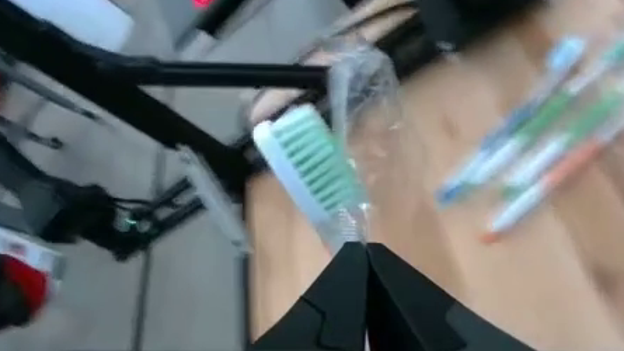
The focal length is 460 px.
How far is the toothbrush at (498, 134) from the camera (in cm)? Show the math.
True span ≈ 18.7 cm
Opposite edges: (441, 203), (580, 37)
Span in the image = sqrt((580 - 441)^2 + (203 - 37)^2) = 217 px
Depth = focal length * true span / span in the image = 460 * 18.7 / 217 = 39.6 cm
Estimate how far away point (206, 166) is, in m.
0.569
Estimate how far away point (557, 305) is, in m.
0.318
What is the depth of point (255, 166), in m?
0.602
